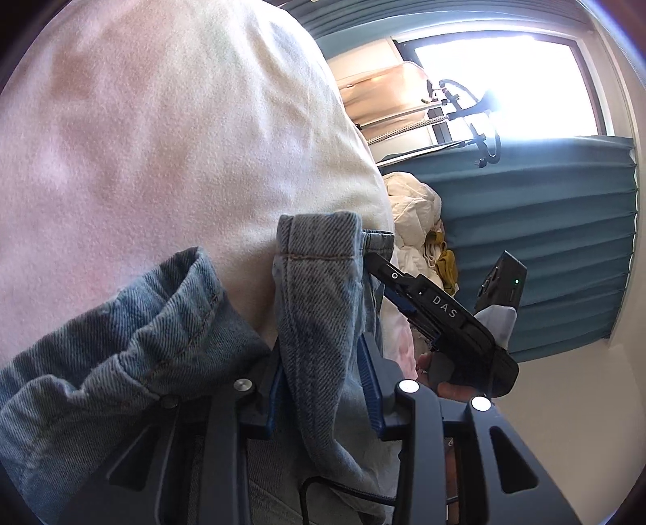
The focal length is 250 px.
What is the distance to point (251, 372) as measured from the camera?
3.44 inches

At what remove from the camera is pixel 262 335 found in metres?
0.12

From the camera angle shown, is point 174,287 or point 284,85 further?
point 284,85

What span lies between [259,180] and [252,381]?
99 millimetres

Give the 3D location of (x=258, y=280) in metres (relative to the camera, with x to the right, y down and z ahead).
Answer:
(-0.033, 0.003, 0.122)

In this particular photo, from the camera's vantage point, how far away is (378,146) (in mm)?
1073

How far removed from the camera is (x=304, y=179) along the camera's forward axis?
0.16 meters

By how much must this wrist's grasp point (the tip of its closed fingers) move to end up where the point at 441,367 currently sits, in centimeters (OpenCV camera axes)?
(10.2, 4.4, 5.5)

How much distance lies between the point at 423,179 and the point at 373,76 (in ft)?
1.95

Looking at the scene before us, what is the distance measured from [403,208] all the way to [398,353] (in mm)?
619

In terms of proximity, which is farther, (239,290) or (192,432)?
(239,290)

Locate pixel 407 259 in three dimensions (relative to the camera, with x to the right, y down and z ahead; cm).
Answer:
(31.7, -6.0, 89.4)

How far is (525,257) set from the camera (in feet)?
3.66

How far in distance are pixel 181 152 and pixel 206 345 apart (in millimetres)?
76

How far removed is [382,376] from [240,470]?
0.06m

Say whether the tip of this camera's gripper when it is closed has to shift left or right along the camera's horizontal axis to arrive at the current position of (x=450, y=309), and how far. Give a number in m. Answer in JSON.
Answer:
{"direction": "right", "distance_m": 0.095}

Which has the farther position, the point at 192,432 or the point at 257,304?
the point at 257,304

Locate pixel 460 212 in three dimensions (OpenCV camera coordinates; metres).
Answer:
(0.745, -0.343, 1.168)

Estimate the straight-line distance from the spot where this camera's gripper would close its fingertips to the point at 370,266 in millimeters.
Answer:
101

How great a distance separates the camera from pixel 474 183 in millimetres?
1053

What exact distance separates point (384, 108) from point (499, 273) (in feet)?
3.21

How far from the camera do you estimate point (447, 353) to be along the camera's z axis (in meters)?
0.18

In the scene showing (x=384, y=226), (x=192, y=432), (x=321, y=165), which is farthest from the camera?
(x=384, y=226)

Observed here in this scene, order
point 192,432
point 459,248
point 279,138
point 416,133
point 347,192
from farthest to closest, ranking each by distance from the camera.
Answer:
point 459,248, point 416,133, point 347,192, point 279,138, point 192,432

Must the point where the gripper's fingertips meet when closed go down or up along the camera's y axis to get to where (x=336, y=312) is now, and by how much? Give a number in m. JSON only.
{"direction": "up", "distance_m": 0.021}

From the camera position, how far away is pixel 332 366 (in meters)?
0.10

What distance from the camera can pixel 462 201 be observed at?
1132 mm
